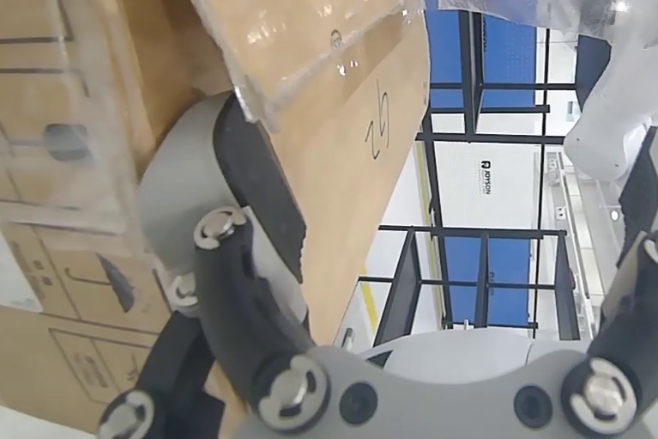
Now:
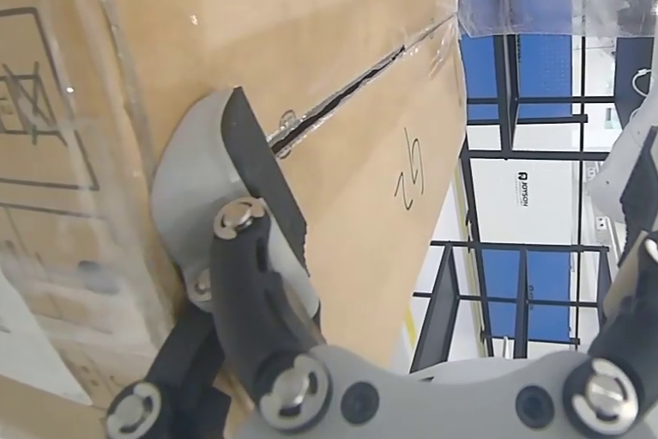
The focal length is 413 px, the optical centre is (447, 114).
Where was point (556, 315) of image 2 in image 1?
[515, 299]
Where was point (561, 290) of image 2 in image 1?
[521, 275]
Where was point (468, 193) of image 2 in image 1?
[432, 180]
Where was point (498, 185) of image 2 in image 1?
[462, 174]
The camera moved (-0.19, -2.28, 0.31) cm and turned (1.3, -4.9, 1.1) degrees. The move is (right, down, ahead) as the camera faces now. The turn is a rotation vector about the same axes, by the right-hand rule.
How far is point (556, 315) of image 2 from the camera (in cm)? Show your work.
Match in image 1: (515, 299)
Lens distortion: small
Without the rotation = (515, 299) rotated by (-1.3, 4.9, -1.1) degrees = (557, 312)
Shift in y = 312 - 315 = -3 px, too small to triangulate
Depth by eye ~ 309.5 cm
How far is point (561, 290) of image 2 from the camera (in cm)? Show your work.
Match in image 1: (521, 275)
Lens distortion: small
Without the rotation = (521, 275) rotated by (-1.3, 4.9, -1.1) degrees = (562, 287)
Shift in y = 287 - 290 = -3 px, too small to triangulate
Depth by eye ~ 306.2 cm
